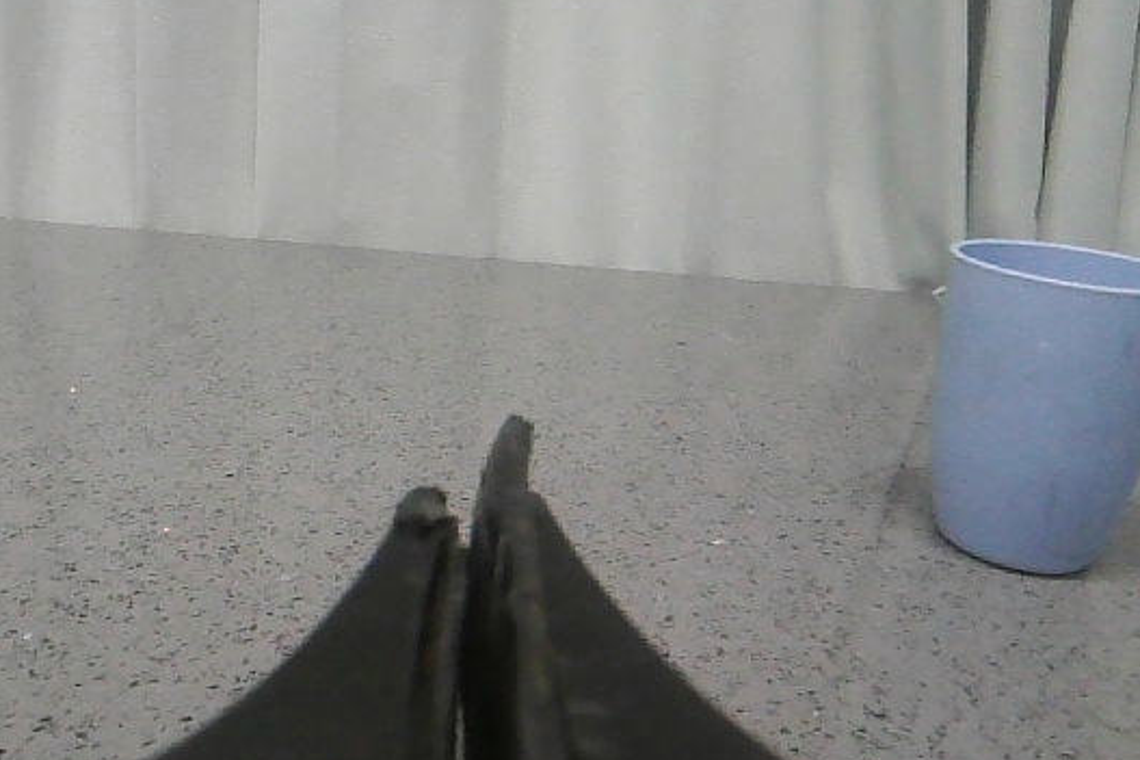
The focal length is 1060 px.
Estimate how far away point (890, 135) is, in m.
0.757
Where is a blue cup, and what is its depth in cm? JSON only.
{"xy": [1056, 345], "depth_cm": 34.0}
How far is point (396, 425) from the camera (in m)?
0.466
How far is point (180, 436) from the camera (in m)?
0.439
